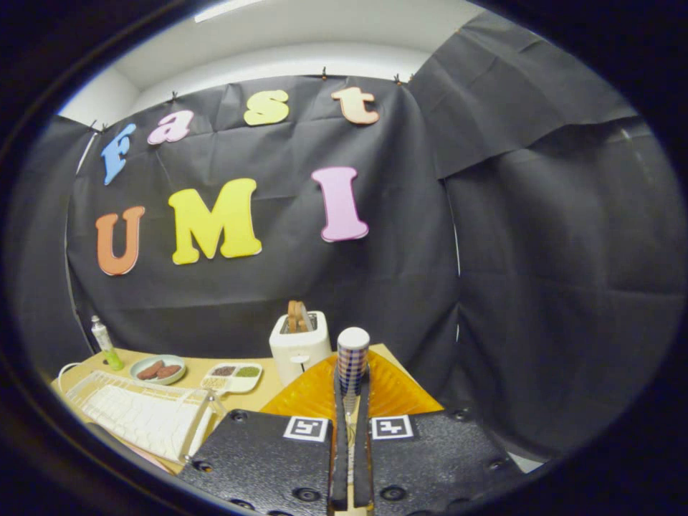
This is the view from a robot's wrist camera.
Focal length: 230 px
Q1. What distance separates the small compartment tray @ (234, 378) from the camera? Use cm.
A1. 47.6 cm

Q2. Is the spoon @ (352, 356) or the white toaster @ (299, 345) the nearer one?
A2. the spoon

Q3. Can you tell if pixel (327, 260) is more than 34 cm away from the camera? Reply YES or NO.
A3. YES

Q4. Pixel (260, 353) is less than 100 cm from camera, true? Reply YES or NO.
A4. YES

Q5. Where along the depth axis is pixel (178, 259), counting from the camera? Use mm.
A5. 681 mm

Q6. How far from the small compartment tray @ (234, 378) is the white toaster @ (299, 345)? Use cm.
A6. 27.0 cm

